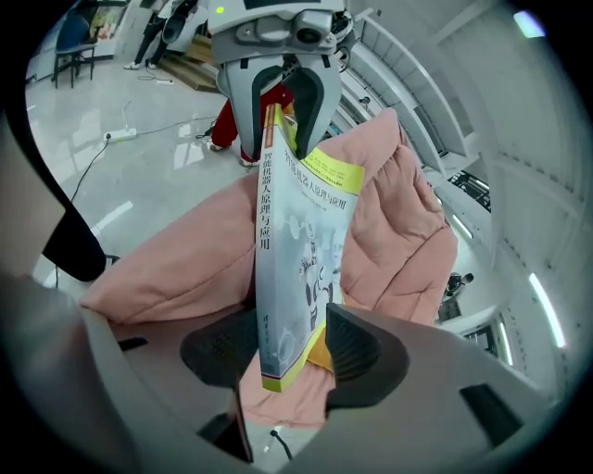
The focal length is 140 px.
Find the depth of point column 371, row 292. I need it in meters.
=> 0.433 meters
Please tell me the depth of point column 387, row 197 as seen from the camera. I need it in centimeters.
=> 39.5 centimeters
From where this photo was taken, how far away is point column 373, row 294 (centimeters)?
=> 43.3 centimeters
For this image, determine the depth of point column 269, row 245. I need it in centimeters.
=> 9.5 centimeters
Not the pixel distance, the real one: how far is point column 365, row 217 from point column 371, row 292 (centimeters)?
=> 25.9 centimeters
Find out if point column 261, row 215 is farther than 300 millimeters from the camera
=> nope
